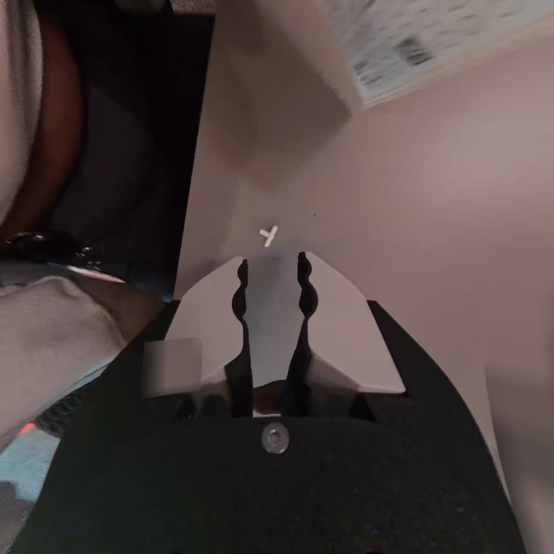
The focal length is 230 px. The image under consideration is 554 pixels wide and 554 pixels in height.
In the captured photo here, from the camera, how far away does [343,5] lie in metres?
0.094

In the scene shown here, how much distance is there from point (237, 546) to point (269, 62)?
198 mm

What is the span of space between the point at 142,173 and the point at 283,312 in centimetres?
20.2

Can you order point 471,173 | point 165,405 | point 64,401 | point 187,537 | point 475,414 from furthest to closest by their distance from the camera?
point 64,401 > point 475,414 > point 471,173 > point 165,405 > point 187,537

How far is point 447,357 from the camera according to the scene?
0.597ft

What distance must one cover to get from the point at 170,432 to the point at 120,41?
31.2 cm

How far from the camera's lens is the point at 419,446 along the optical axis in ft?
0.169

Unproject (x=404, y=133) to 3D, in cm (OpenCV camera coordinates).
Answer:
(7.9, -8.9, 14.3)

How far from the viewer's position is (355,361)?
0.228ft

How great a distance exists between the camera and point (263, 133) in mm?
149

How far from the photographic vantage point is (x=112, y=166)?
8.63 inches

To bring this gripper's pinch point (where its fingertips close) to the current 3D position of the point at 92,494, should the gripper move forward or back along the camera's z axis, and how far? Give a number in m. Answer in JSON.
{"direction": "back", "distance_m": 0.102}

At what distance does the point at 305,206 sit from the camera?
159 millimetres

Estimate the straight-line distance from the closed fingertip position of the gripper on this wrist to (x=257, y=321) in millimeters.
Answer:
64

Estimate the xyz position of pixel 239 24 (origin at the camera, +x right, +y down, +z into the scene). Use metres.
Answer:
(-0.022, -0.146, 0.134)

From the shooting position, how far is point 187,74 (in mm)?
239

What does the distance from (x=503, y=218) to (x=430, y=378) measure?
152mm

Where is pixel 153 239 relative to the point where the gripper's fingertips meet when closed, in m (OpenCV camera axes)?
(-0.142, -0.033, 0.128)

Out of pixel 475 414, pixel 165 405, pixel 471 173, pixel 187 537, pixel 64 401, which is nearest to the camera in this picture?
pixel 187 537

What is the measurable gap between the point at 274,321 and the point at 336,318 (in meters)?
0.104

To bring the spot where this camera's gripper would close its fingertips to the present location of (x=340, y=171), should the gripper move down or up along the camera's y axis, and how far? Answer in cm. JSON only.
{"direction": "up", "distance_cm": 5.9}

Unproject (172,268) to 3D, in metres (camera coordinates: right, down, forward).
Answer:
(-0.130, -0.011, 0.290)

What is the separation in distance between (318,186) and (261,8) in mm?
102

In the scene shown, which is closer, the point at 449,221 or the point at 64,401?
the point at 449,221

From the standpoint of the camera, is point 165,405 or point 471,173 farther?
point 471,173

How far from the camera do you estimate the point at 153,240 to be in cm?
27.2

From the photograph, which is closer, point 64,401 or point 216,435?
point 216,435
